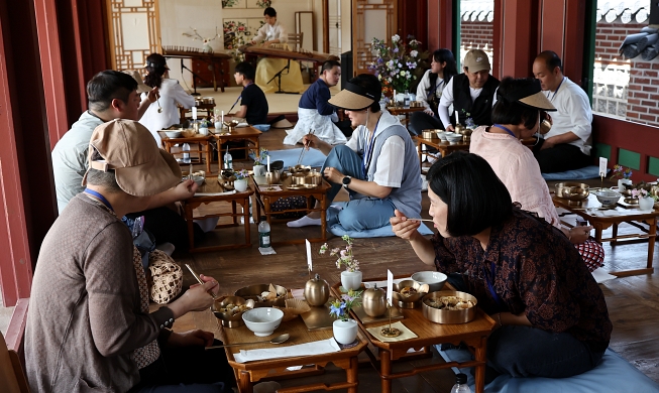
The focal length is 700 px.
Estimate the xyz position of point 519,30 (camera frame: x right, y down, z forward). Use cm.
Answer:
(195, -171, 719)

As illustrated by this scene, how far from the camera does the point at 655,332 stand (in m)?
3.29

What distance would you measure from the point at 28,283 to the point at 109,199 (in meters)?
1.37

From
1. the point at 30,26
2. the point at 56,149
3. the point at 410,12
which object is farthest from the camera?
the point at 410,12

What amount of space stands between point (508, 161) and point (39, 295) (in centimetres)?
227

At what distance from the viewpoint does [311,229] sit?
505 centimetres

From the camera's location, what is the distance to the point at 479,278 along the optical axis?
2572 millimetres

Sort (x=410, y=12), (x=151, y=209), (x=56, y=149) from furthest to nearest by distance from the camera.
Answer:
(x=410, y=12) > (x=151, y=209) > (x=56, y=149)

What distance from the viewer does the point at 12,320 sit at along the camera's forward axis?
295 centimetres

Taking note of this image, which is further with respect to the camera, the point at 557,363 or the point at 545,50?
the point at 545,50

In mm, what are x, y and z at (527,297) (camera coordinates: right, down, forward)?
(669, 343, 2363)

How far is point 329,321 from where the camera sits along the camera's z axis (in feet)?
8.01

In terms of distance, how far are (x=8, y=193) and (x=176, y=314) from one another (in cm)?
128

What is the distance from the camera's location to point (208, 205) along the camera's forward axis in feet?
18.6

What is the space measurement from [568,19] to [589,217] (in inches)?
134

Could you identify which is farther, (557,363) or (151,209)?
(151,209)

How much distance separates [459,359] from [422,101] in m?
5.87

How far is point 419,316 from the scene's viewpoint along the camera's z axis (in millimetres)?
2479

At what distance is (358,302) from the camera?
8.48 feet

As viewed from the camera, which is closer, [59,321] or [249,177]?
[59,321]

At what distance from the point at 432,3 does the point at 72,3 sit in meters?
5.06

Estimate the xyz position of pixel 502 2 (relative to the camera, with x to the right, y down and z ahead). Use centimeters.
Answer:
(189, -213, 764)

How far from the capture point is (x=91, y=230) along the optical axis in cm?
192
